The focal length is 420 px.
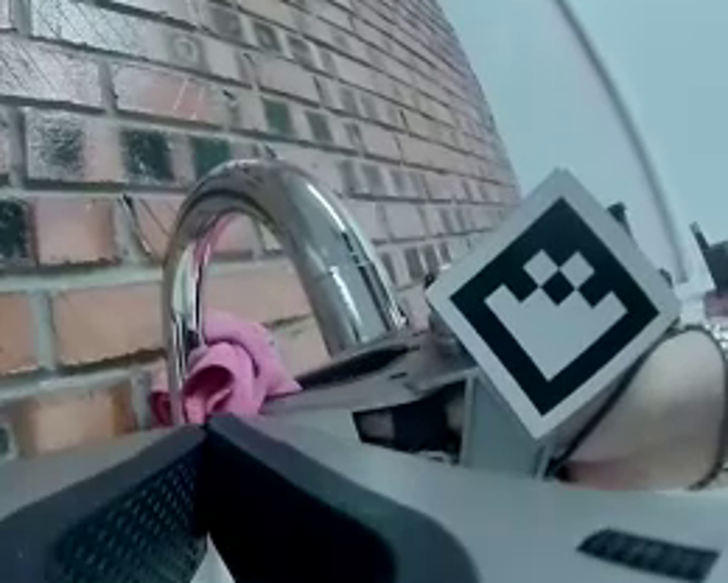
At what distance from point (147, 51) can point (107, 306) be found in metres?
0.232

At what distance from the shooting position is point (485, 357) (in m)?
0.151

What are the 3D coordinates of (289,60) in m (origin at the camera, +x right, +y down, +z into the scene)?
(-0.078, -0.289, 0.479)

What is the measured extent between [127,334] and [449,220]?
0.636 meters

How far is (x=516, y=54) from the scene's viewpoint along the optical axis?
1.362m

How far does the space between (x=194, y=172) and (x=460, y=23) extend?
149.4 cm

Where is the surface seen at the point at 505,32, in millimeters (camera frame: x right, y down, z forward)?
(545, -855, 1360)

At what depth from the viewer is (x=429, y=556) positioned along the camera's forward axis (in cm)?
6.5

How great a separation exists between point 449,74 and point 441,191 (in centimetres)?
55.7

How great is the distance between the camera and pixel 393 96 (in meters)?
0.726

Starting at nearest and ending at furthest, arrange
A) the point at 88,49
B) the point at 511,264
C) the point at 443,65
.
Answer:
the point at 511,264 < the point at 88,49 < the point at 443,65

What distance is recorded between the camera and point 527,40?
1333mm

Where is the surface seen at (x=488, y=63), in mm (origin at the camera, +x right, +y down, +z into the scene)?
(479, -767, 1414)

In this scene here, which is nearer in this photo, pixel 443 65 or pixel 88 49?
pixel 88 49

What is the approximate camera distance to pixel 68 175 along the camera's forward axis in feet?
0.729

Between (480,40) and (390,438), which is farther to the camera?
(480,40)

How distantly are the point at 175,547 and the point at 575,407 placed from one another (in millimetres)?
128

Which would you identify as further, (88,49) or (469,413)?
(88,49)

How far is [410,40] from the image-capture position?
93.9 cm

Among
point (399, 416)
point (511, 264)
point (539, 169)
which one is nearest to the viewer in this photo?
point (511, 264)

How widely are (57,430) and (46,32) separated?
289 millimetres

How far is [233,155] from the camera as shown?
362mm

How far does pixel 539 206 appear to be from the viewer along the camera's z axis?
0.150 m
